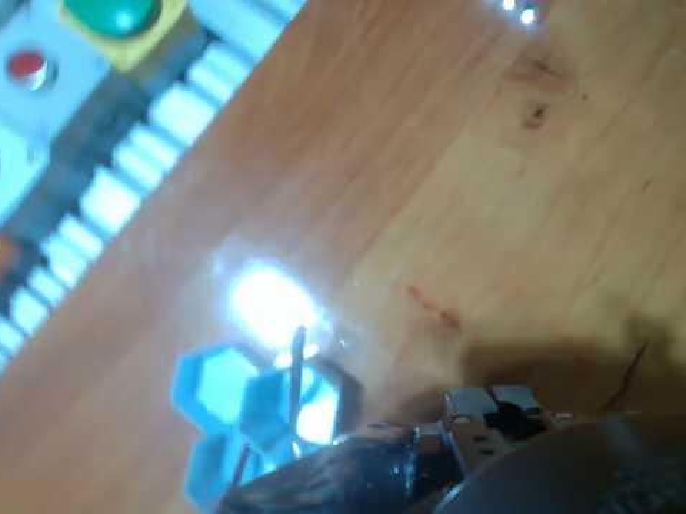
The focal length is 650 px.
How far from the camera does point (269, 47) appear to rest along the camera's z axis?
528 mm

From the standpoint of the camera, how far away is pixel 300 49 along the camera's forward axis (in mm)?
525

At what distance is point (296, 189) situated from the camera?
1.673 ft

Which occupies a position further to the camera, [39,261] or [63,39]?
[39,261]

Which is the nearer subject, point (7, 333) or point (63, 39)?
point (63, 39)

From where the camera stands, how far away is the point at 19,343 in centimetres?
49.7

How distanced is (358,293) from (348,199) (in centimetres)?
7.5

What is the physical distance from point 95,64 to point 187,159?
0.099 meters

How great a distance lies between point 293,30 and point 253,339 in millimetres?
249

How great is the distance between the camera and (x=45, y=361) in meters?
0.494

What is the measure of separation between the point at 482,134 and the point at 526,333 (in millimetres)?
161

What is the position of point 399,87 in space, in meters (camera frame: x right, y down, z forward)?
(0.045, -0.136, 0.520)

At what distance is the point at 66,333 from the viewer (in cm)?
49.7

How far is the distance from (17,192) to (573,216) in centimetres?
40.3

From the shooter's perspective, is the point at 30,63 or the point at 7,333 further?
the point at 7,333

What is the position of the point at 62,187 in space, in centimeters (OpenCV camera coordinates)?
(-20.3, -5.0, 48.3)

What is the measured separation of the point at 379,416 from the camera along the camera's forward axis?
19.17 inches

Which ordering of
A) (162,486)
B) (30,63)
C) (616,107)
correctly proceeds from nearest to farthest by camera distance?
(30,63), (162,486), (616,107)

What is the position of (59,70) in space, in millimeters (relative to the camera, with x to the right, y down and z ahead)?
(-186, -123, 439)

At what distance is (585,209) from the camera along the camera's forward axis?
506 mm

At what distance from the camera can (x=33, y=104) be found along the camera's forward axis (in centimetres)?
43.6

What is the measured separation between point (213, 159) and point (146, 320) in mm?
134

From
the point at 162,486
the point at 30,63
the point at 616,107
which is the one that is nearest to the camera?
the point at 30,63
